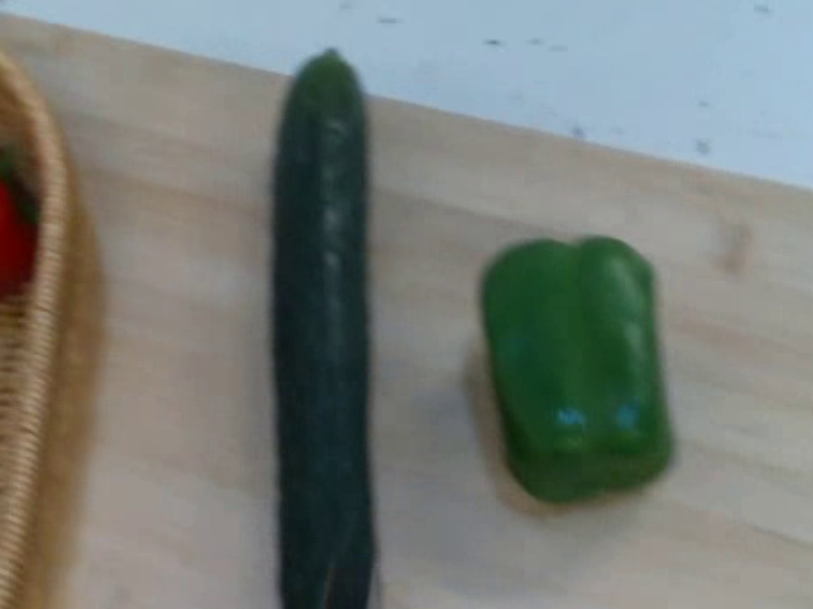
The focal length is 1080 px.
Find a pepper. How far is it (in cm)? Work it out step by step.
Position in the image: (577, 366)
Edges: (561, 243), (591, 497)
Size in pixels = sqrt((591 - 561)^2 + (497 - 243)^2) = 256 px
Real size ≈ 8.9 cm
Distance from the camera = focal length * real size / size in pixels = 1080 * 8.9 / 256 = 37.5 cm
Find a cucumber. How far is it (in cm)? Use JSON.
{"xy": [323, 344], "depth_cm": 40.0}
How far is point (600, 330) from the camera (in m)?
0.357
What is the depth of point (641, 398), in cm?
35.3
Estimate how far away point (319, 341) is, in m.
0.401
